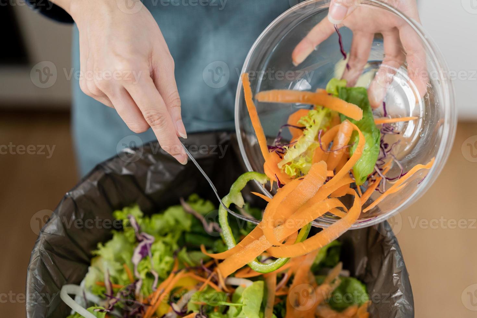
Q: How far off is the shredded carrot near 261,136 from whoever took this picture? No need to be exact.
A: 468 millimetres
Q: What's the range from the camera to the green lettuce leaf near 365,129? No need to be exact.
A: 460 millimetres
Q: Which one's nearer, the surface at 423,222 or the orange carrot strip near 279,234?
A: the orange carrot strip near 279,234
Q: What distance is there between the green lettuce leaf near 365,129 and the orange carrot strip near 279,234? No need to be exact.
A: 112 millimetres
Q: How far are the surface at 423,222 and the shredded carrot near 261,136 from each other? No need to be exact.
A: 304 millimetres
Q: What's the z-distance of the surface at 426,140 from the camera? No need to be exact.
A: 455 millimetres
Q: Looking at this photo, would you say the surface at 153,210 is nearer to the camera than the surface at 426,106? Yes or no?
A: no
